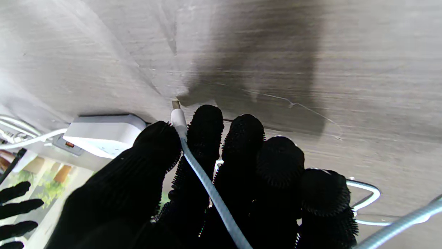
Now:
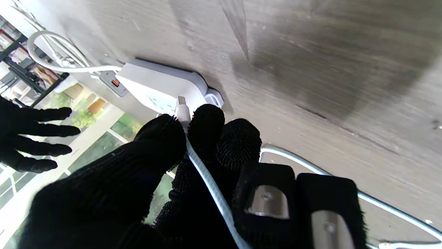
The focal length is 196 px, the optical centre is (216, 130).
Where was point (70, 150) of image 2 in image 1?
[35, 225]
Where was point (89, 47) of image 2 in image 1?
[36, 118]
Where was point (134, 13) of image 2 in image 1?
[61, 80]
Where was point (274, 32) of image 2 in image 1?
[163, 69]
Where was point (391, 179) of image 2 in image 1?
[306, 152]
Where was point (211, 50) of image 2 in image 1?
[131, 93]
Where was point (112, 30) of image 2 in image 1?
[49, 98]
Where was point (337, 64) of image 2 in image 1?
[212, 80]
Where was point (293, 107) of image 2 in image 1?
hidden
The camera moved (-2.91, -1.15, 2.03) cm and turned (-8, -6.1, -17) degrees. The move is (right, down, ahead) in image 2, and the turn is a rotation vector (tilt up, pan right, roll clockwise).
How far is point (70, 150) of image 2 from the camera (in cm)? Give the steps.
In image 1: (35, 225)
Lens distortion: small
Without the rotation = (35, 225) rotated by (8, 6.1, 17) degrees = (62, 141)
Parallax in y = 141 - 150 = -9 px, too small to triangulate
Estimated depth ≈ 33.6 cm
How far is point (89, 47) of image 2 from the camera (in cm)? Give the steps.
In image 1: (36, 118)
Lens distortion: small
Without the rotation = (36, 118) rotated by (8, 6.1, 17) degrees = (80, 46)
Parallax in x = 80 - 89 = -9 px, too small to triangulate
Estimated depth ≈ 27.4 cm
